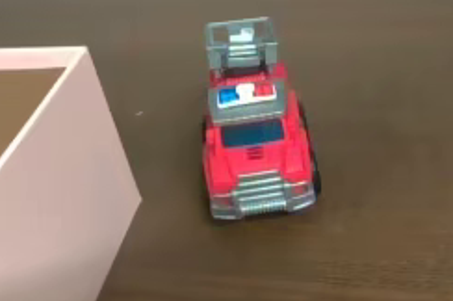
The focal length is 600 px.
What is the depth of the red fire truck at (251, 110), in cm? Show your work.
Actual size ≈ 10.9 cm
Opposite edges: (239, 21), (265, 212)
Apparent size = sqrt((265 - 239)^2 + (212 - 21)^2) = 193 px
Distance = focal length * actual size / apparent size = 600 * 10.9 / 193 = 33.9 cm
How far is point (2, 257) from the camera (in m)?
0.23
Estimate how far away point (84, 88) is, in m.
0.29
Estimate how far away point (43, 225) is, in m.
0.26
